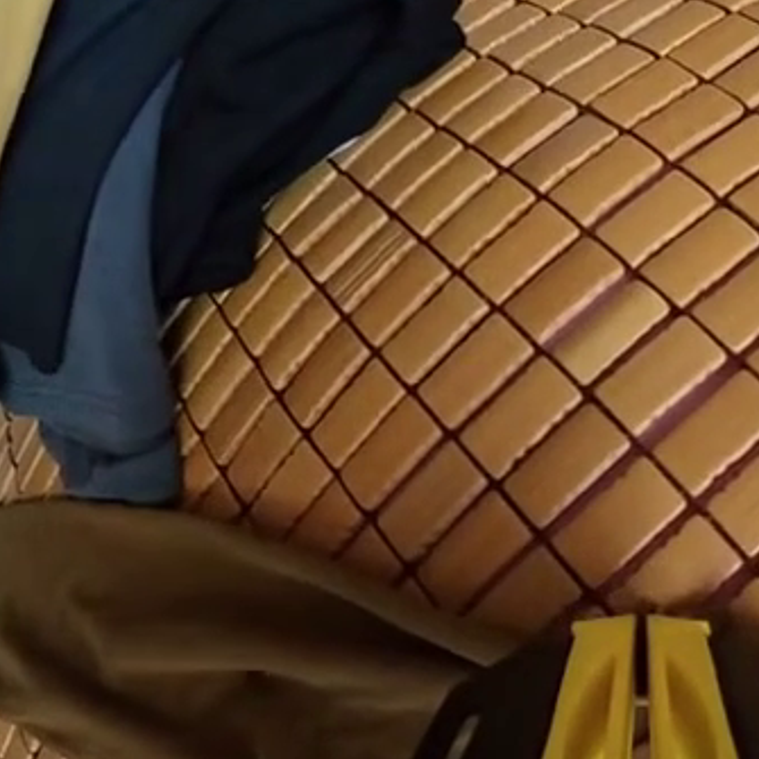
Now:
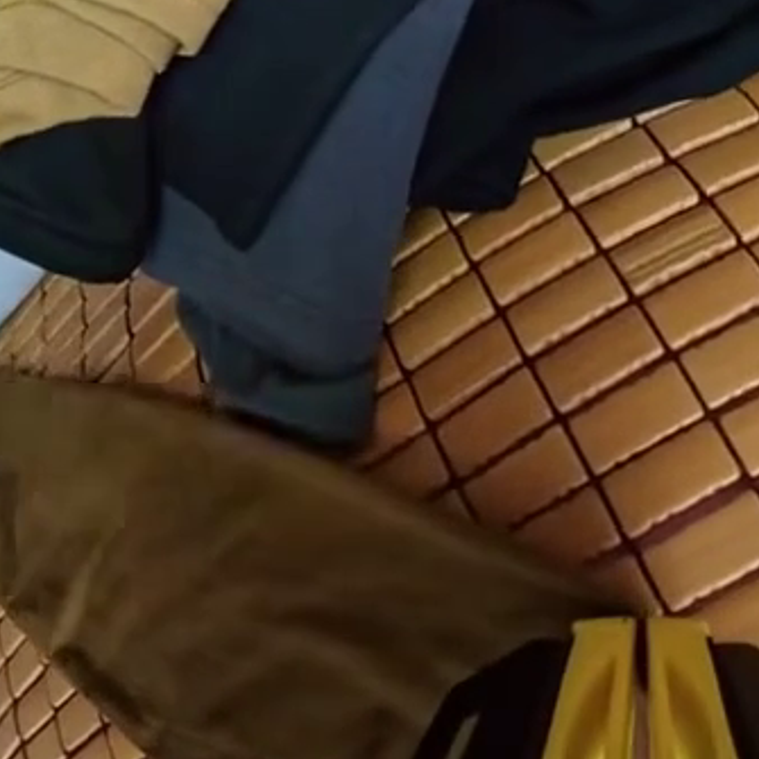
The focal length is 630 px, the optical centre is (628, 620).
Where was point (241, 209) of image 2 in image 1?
[43, 343]
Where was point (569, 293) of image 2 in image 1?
[299, 330]
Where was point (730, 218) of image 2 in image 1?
[412, 225]
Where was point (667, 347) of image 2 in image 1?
[371, 348]
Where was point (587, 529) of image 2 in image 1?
[336, 515]
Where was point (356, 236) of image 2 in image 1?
[125, 338]
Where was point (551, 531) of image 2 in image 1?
[311, 526]
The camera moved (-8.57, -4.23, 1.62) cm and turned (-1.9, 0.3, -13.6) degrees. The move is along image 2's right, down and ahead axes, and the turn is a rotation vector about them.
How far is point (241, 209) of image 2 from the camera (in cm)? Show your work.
Match in image 1: (43, 343)
Lens distortion: too large to triangulate
Depth by eye ~ 16.2 cm
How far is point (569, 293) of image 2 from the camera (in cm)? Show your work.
Match in image 1: (299, 330)
Lens distortion: too large to triangulate
Depth by eye ~ 20.8 cm
